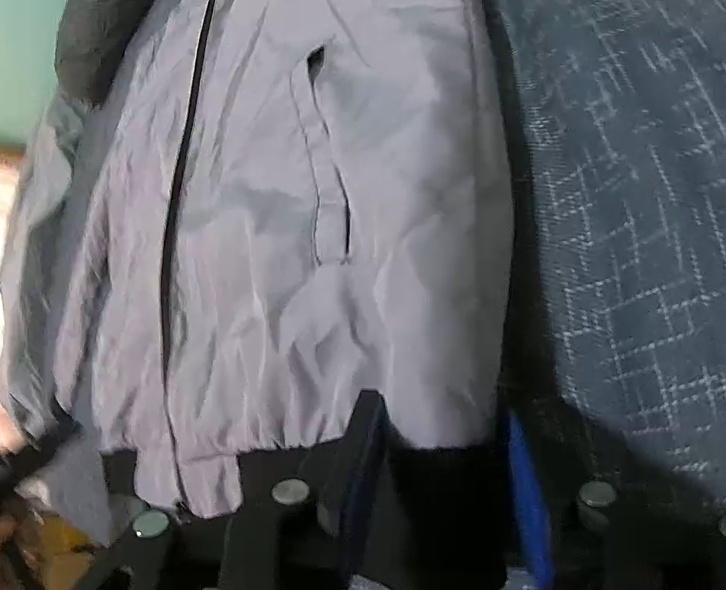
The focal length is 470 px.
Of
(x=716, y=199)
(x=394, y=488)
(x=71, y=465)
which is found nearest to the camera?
(x=716, y=199)

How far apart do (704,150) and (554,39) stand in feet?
0.206

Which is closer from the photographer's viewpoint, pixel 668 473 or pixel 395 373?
pixel 668 473

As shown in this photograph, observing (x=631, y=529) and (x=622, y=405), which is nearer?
(x=631, y=529)

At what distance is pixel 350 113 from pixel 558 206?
0.303ft

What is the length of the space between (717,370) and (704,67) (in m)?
0.076

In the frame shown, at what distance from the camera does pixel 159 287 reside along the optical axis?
330 millimetres

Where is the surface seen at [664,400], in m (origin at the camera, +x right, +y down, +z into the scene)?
(0.065, 0.024, 0.085)

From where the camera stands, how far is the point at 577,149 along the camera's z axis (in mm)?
111

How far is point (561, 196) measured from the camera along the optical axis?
11.3cm

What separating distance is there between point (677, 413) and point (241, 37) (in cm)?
33.8

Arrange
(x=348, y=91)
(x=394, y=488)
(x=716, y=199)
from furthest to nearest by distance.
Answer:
(x=348, y=91)
(x=394, y=488)
(x=716, y=199)

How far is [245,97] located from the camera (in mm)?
265

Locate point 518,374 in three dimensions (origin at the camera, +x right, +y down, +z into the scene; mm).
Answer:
(40, 21, 115)

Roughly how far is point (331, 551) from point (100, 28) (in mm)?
1131

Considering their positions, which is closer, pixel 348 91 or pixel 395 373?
pixel 395 373

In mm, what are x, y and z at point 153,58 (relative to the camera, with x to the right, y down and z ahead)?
(-292, -306, 520)

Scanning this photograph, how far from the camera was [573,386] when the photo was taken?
0.102 metres

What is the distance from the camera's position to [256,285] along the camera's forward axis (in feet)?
0.660

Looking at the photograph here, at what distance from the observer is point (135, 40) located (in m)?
0.834

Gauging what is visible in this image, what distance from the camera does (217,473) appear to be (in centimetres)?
21.1

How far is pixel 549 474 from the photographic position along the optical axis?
0.076 meters

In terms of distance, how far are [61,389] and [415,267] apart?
744mm
